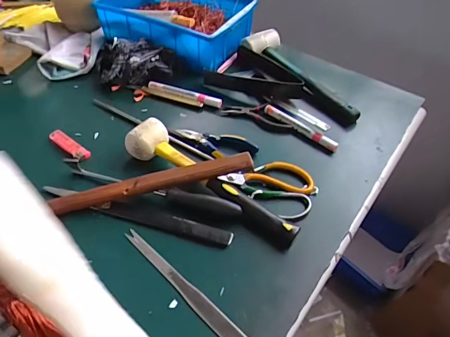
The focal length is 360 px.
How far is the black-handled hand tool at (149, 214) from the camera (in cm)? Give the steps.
Opposite edges: (44, 186), (232, 241)
Real span across the line of sight ≈ 25.8 cm
Apparent span = sqrt((232 - 44)^2 + (241 - 186)^2) = 196 px
Depth = focal length * real span / apparent span = 360 * 25.8 / 196 = 47.4 cm
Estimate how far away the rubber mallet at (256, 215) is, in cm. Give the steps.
Opposite edges: (134, 129), (288, 247)
Real span across the line of sight ≈ 27.0 cm
Apparent span = sqrt((288 - 134)^2 + (247 - 129)^2) = 194 px
Depth = focal length * real span / apparent span = 360 * 27.0 / 194 = 50.1 cm
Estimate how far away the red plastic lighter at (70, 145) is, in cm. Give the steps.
Opposite edges: (51, 132), (88, 158)
Real span across the line of sight ≈ 7.0 cm
Apparent span = sqrt((88 - 51)^2 + (158 - 132)^2) = 45 px
Depth = focal length * real span / apparent span = 360 * 7.0 / 45 = 56.0 cm
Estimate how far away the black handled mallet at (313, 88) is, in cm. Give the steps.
Opposite edges: (253, 33), (357, 120)
Real span across the line of sight ≈ 25.8 cm
Apparent span = sqrt((357 - 253)^2 + (120 - 33)^2) = 136 px
Depth = focal length * real span / apparent span = 360 * 25.8 / 136 = 68.3 cm
